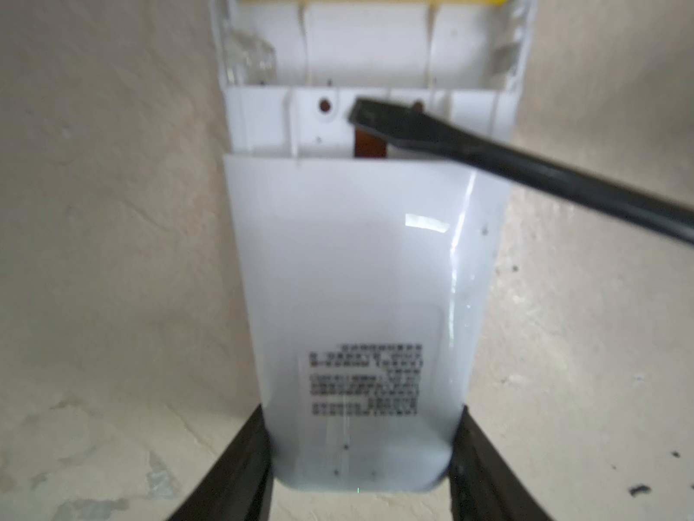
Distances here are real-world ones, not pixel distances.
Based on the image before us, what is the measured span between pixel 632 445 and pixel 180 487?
0.17 m

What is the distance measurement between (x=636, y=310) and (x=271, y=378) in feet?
0.33

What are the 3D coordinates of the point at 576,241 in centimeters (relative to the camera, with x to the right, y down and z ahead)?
(5.8, -0.5, 7.1)

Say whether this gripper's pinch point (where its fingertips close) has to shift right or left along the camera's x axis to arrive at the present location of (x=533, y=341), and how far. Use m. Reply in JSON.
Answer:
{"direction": "right", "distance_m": 0.053}

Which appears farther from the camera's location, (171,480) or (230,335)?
(171,480)

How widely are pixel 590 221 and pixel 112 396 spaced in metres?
0.15

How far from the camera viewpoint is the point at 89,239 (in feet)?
0.24

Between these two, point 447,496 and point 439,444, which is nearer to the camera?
point 439,444

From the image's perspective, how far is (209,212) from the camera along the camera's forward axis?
0.232 ft

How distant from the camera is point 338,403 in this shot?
7.0 centimetres

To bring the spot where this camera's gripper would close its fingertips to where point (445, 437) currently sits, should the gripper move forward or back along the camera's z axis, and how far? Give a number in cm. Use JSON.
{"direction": "back", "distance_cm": 1.9}

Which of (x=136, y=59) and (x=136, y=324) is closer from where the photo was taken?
(x=136, y=59)

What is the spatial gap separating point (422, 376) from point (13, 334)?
11.6 centimetres

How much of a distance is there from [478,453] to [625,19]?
0.295 feet

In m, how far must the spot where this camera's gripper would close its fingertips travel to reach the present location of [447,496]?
0.06

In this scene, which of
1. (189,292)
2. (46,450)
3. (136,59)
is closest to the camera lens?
(136,59)

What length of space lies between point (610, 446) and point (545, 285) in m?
0.08

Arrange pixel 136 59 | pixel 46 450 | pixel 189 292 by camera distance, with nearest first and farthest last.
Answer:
pixel 136 59 < pixel 189 292 < pixel 46 450

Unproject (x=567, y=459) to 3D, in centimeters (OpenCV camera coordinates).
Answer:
(8.3, 6.9, 10.8)

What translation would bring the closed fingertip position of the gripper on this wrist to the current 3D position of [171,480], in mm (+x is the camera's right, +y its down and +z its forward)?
(-70, 32, 22)

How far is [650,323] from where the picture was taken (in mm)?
81

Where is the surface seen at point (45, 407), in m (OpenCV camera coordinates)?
(-0.100, 0.045, 0.102)

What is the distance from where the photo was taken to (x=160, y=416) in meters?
0.10

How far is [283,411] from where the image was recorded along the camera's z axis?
7.3 cm

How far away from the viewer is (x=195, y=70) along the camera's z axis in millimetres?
59

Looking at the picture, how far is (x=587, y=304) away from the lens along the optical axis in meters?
0.08

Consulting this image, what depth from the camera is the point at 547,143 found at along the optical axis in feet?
0.20
